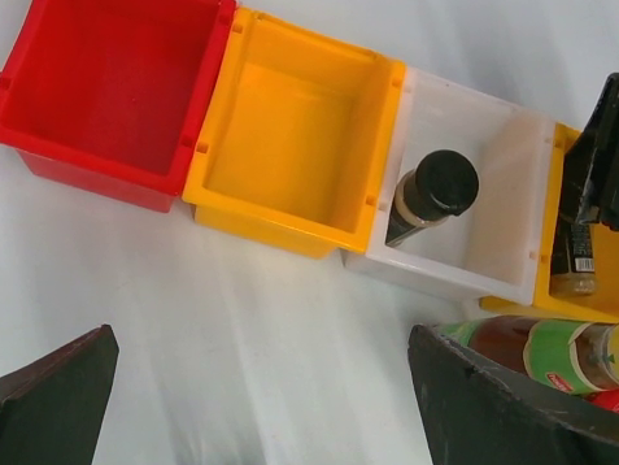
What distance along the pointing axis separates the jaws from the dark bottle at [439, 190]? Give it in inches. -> approx. 6.0 inches
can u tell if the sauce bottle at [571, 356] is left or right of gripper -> right
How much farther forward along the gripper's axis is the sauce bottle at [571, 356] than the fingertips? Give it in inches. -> approx. 1.8 inches
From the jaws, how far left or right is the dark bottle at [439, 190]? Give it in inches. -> 4.2 inches to the right
